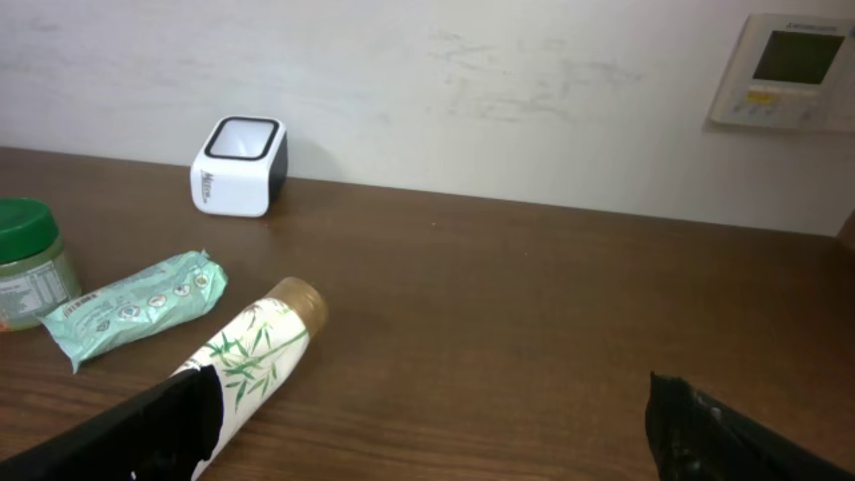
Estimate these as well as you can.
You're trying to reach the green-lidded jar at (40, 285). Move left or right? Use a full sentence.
From the hand's current position, the green-lidded jar at (40, 285) is to the left.

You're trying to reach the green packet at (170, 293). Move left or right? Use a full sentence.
From the hand's current position, the green packet at (170, 293) is to the left.

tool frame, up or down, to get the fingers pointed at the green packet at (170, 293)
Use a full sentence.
For pointing at the green packet at (170, 293), the required vertical shift in gripper coordinates is down.

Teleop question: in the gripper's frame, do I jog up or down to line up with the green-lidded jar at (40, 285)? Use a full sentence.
In the tool frame, pointing straight at the green-lidded jar at (40, 285) requires the gripper to move down.

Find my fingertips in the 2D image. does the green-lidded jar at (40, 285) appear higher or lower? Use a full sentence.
The green-lidded jar at (40, 285) is higher in the 2D image.

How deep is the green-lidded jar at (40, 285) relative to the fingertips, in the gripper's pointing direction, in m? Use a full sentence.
In the pointing direction, the distance still to close between the jaws and the green-lidded jar at (40, 285) is 0.204 metres.

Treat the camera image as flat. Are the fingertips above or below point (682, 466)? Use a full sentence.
In the camera image, the fingertips are above point (682, 466).

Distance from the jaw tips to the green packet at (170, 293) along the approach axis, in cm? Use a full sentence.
Along the gripper's pointing direction, the green packet at (170, 293) lies ahead of the fingertips by 21.3 centimetres.

